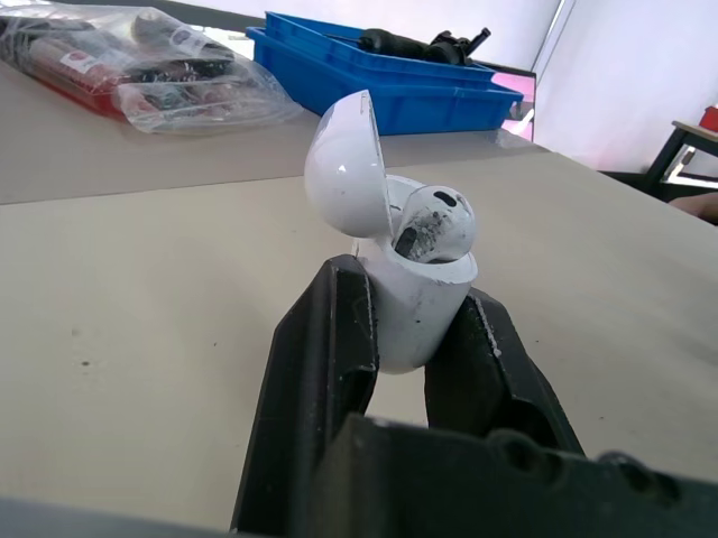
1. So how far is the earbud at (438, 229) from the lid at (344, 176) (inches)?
0.7 in
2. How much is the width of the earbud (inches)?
0.5 in
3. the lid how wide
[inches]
0.5 in
